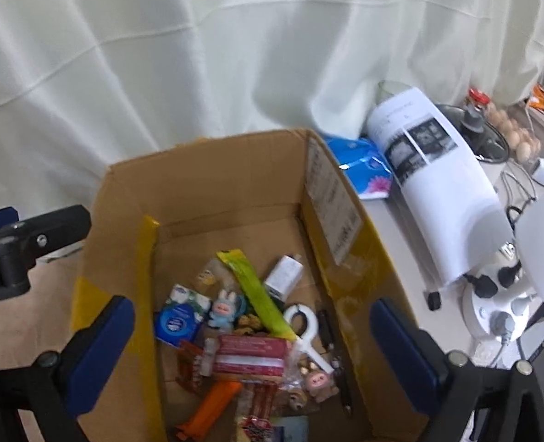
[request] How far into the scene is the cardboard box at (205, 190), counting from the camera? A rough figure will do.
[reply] 348 mm.
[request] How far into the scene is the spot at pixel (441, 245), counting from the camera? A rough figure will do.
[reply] 330 mm.
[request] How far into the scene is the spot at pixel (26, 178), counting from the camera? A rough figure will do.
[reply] 325 mm.
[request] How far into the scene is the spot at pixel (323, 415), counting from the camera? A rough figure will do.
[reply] 254 mm.
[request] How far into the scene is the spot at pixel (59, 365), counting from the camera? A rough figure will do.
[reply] 58 mm.
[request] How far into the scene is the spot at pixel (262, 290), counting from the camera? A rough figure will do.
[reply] 326 mm.
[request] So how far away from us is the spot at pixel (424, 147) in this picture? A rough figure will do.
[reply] 371 mm.
